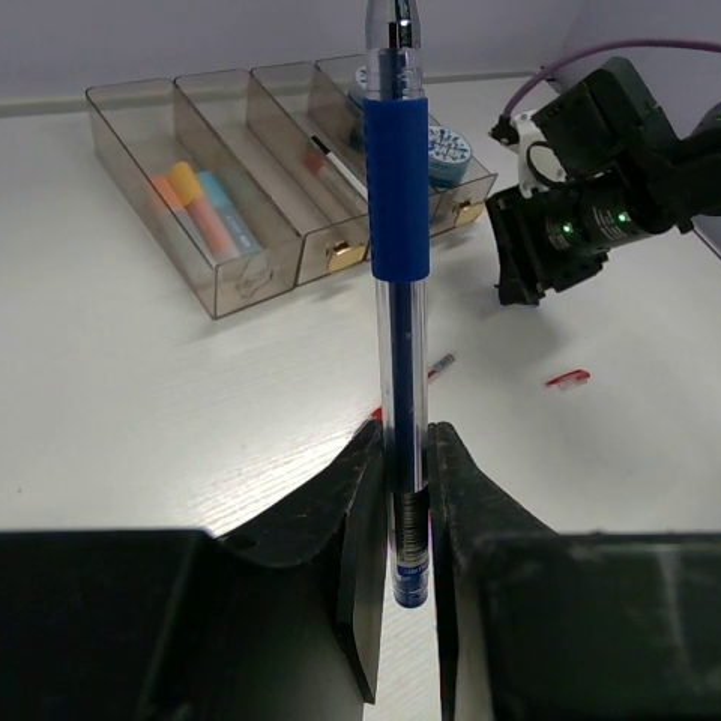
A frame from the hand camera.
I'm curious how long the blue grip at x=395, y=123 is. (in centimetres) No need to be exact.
Around 3cm.
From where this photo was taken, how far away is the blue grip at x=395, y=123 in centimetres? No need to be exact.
Around 9cm.
